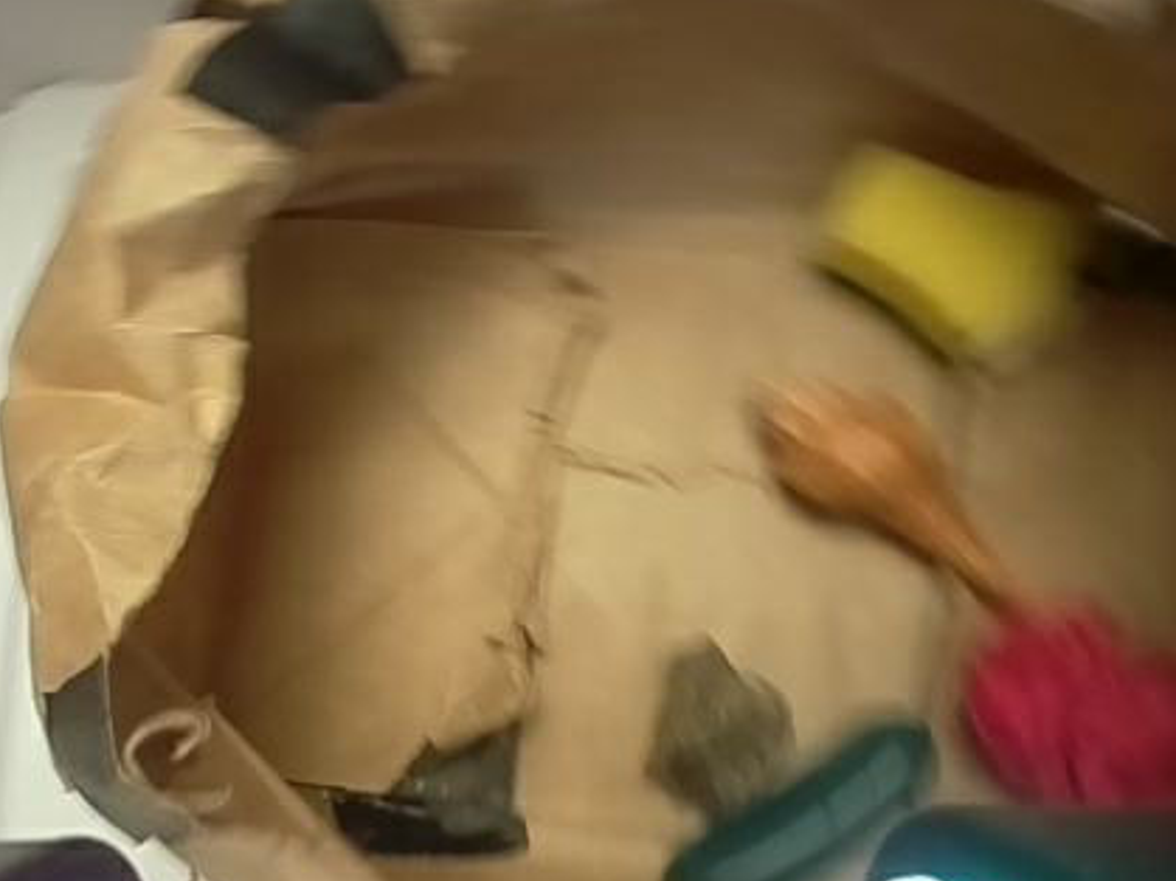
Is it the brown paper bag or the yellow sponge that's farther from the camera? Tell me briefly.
The yellow sponge is the more distant one.

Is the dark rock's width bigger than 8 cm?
No.

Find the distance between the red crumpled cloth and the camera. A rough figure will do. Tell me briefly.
20 cm or so.

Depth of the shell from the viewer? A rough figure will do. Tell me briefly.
Looks like 22 cm.

